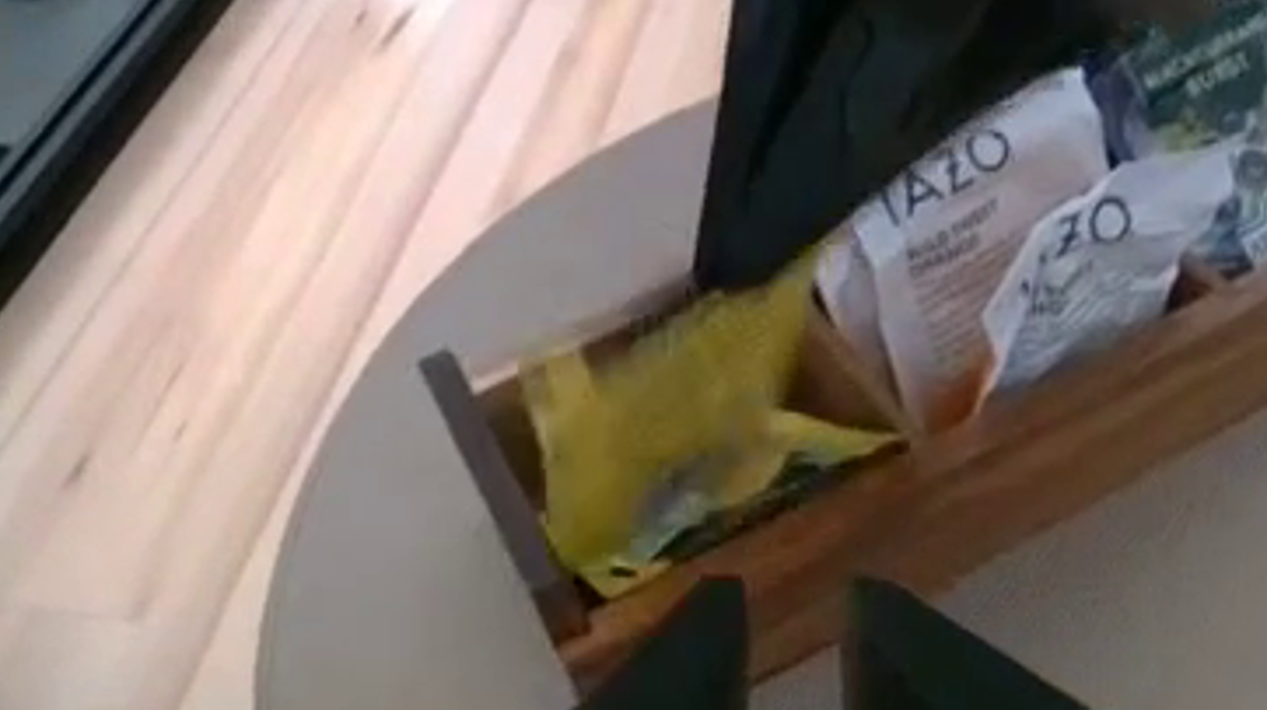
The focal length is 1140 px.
The direction the wooden box at (x=985, y=480) must move sideways to be horizontally centred in the image is left.
Along the image's vertical axis, the wooden box at (x=985, y=480) is displaced from the packet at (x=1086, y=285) in this direction: down.
